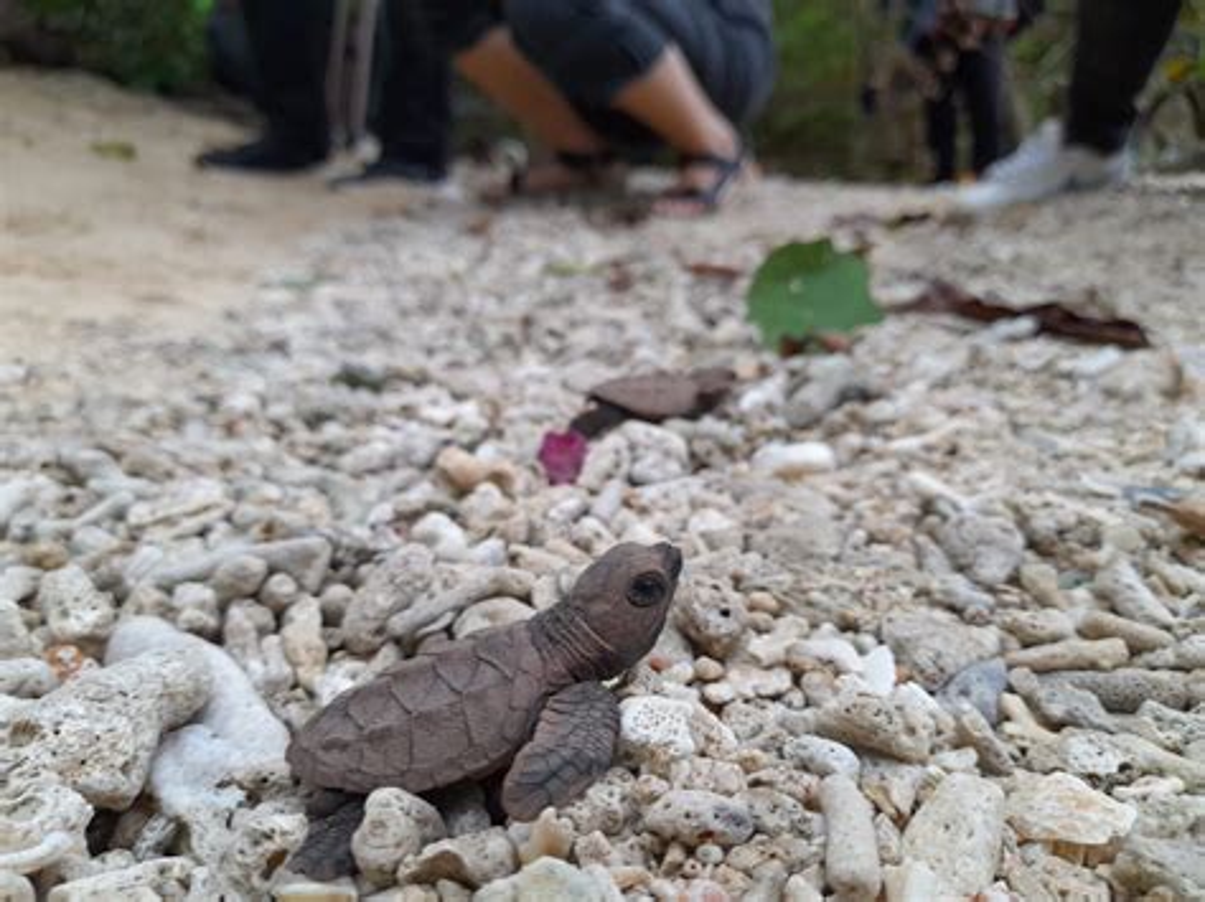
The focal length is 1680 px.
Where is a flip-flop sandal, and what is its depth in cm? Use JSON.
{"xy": [715, 186], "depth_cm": 246.3}
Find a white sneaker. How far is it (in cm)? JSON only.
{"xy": [1043, 171], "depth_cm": 224.5}
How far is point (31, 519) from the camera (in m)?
1.304
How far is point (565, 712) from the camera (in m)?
1.116
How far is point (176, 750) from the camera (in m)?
1.134
